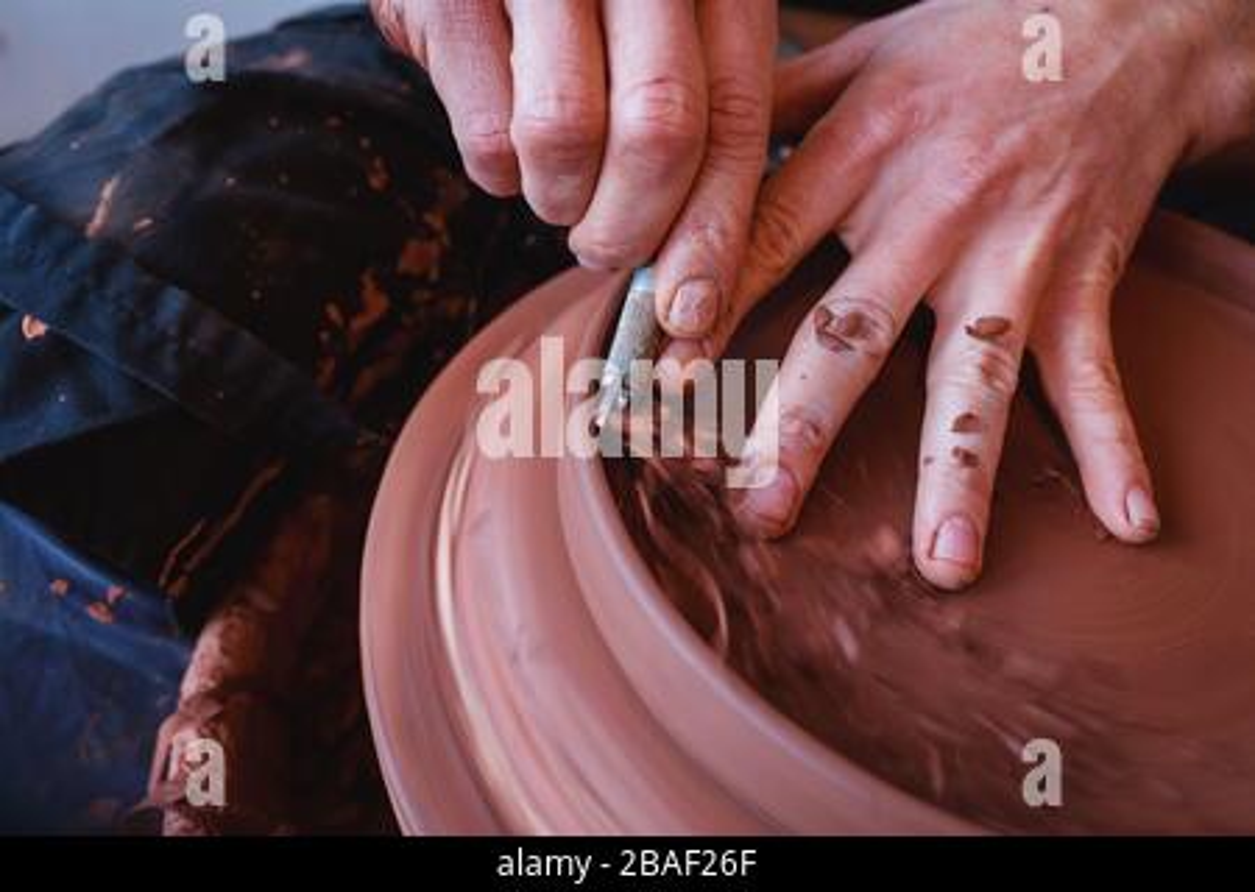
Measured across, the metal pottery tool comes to 0.010 meters.
